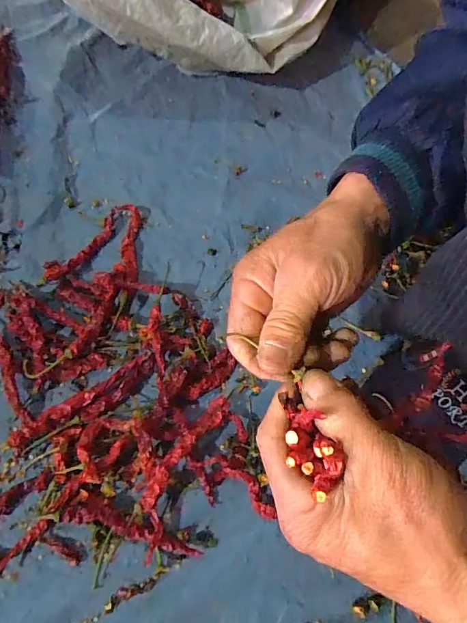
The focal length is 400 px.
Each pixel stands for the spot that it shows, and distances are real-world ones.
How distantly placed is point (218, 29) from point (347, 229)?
41.2 centimetres

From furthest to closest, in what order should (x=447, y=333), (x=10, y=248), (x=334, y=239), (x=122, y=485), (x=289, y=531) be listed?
1. (x=10, y=248)
2. (x=447, y=333)
3. (x=122, y=485)
4. (x=334, y=239)
5. (x=289, y=531)

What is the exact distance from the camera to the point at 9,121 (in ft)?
1.719

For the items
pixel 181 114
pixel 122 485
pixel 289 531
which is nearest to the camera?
pixel 289 531

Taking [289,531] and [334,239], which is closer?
[289,531]

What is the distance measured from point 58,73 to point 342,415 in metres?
0.635

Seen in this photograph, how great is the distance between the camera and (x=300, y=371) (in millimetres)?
219

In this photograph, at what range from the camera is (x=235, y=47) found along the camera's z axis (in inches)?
19.67

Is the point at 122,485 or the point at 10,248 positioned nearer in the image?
the point at 122,485

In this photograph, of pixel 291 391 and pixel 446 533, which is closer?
pixel 446 533

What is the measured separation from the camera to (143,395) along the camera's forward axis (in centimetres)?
38.5

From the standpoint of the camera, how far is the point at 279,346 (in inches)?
8.70

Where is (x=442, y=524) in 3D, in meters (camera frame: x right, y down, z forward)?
(0.093, 0.094, 0.176)

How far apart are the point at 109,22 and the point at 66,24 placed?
0.180 metres

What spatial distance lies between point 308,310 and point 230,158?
0.368m

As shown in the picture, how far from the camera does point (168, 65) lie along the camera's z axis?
59.4 centimetres

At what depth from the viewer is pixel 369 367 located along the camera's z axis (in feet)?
1.339

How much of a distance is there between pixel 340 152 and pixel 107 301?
36.9 cm

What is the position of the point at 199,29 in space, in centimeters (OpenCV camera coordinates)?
(-4.2, -35.0, 49.3)

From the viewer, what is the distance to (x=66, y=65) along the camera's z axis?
588mm

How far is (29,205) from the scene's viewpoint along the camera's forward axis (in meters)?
0.474

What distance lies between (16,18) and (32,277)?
483mm

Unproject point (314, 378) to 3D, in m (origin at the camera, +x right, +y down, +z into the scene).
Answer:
(0.044, 0.036, 0.216)
